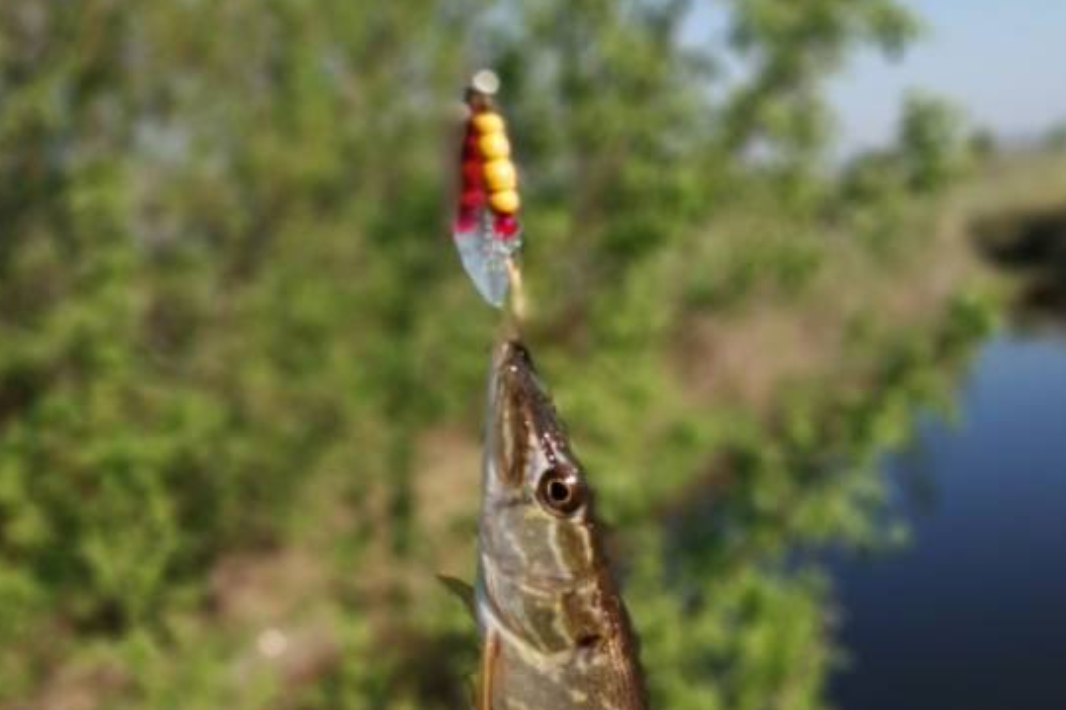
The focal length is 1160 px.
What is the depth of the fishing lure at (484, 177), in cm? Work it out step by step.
Edges: (485, 69), (490, 306)
Actual span ≈ 4.8 cm
Apparent span = √((490 - 485)² + (306 - 69)²) = 237 px
Depth = focal length · actual span / apparent span = 1160 · 4.8 / 237 = 23.5 cm
